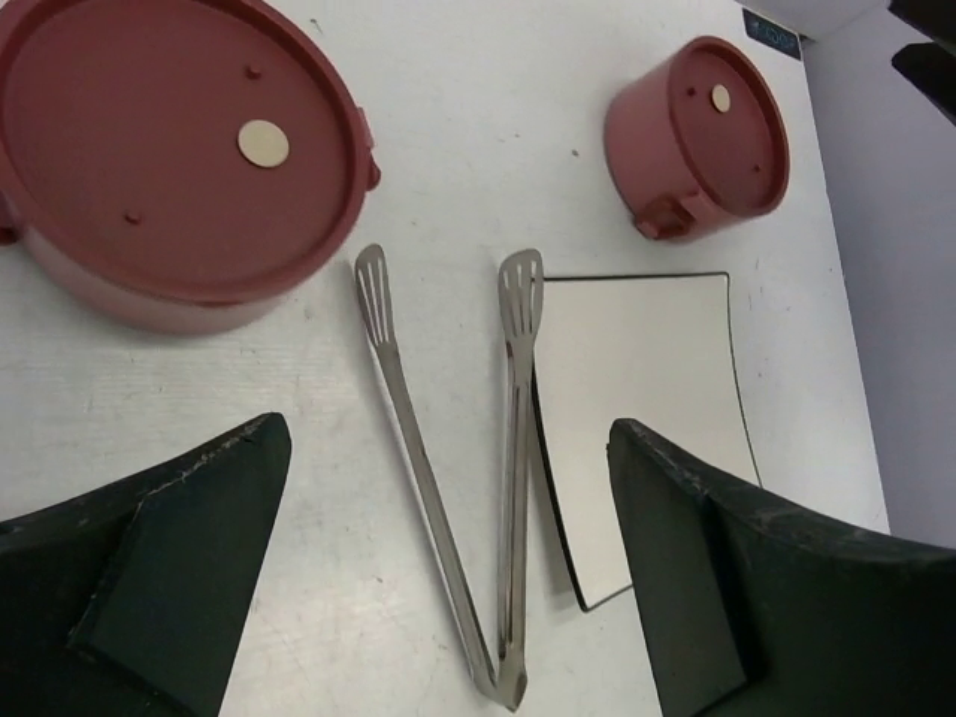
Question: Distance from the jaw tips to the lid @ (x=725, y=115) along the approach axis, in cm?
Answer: Roughly 36.4 cm.

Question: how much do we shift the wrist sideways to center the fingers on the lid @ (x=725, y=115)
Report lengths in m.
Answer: Approximately 0.207 m right.

